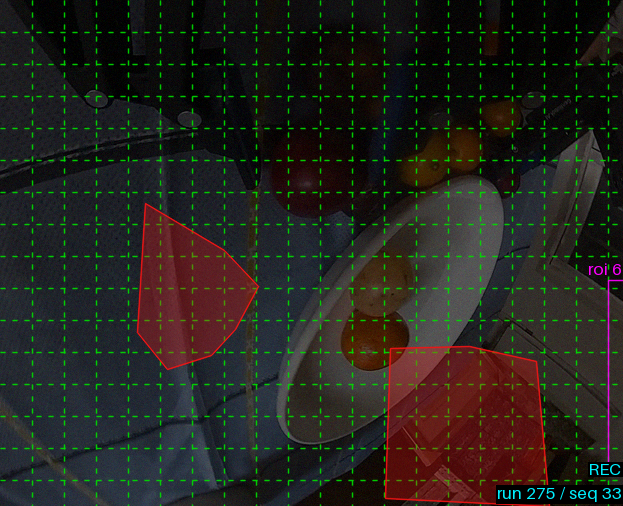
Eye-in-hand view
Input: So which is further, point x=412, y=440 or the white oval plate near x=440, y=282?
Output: Point x=412, y=440.
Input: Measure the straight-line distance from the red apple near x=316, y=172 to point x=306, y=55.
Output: 48 mm.
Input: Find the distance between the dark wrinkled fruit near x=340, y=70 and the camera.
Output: 110 mm.
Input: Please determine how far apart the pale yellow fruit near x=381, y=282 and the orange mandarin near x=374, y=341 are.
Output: 45 mm.
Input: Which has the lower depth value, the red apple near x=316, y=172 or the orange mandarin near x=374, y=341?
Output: The red apple.
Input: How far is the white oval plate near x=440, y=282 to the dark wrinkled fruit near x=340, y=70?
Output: 248 mm.
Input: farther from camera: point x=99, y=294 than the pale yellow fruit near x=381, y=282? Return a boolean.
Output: False
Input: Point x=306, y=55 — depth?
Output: 109 mm.
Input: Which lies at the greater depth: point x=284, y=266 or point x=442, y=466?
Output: Point x=442, y=466.
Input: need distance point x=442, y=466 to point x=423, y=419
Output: 233 mm.
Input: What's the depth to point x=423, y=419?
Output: 1115 mm.
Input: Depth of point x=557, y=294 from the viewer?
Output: 1138 mm.
